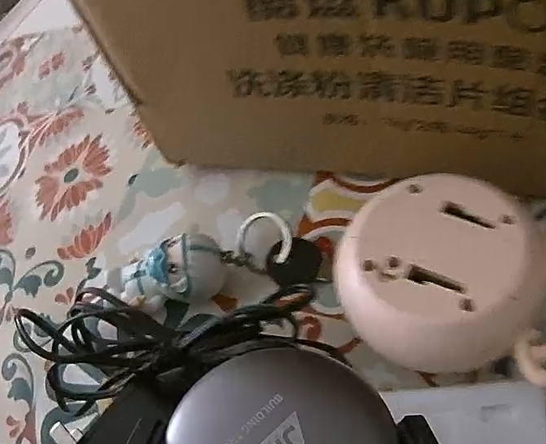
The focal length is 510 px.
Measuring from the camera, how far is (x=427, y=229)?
0.510 feet

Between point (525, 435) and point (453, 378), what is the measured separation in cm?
3.7

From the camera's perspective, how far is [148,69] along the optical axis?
0.179 metres

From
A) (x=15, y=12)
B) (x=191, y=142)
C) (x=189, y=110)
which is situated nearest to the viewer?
(x=189, y=110)

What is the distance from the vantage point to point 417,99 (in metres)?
0.161

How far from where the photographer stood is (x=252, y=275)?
0.201 m

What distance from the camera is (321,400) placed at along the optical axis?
9.9 cm

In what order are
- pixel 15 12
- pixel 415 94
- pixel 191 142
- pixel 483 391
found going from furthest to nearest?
pixel 15 12 > pixel 191 142 > pixel 415 94 > pixel 483 391

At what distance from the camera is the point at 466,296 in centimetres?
13.8

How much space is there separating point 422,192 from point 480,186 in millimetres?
20

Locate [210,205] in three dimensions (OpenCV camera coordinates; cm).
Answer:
(-2.8, -0.8, 22.8)

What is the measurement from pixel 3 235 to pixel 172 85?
0.479ft

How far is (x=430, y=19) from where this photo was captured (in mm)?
133

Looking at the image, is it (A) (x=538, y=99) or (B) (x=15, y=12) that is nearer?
(A) (x=538, y=99)

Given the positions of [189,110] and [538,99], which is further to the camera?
[189,110]

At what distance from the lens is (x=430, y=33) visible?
0.450 ft

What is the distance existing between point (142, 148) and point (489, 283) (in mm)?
190

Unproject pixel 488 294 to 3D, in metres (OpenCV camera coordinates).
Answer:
(0.062, 0.019, 0.135)

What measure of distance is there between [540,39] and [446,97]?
0.129ft

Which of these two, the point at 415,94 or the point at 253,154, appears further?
the point at 253,154

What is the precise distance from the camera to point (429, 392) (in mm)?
143

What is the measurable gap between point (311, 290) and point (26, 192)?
7.24 inches

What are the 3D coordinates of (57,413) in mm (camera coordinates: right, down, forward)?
(-93, 78, 190)
